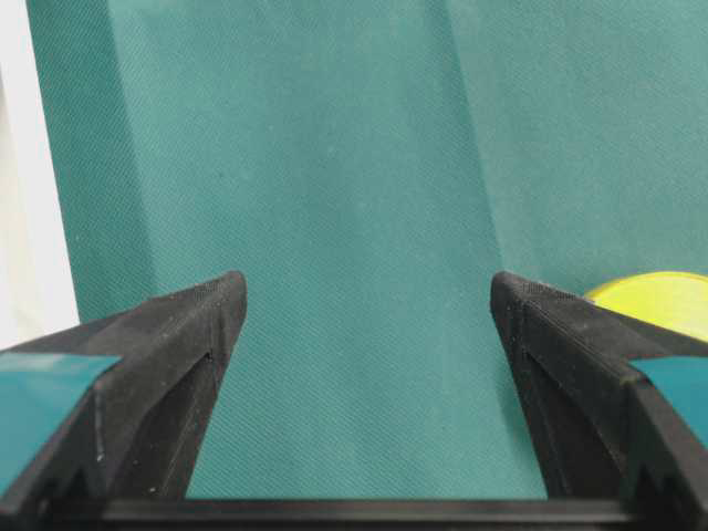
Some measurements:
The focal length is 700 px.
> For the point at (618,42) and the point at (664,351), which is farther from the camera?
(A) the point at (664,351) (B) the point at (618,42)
B
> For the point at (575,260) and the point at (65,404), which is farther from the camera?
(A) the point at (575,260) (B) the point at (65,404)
A
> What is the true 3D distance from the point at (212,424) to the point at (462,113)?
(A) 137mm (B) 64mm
A
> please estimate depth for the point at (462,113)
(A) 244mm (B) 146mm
A
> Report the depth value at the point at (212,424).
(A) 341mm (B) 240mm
B
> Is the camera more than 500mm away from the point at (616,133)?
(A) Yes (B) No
B
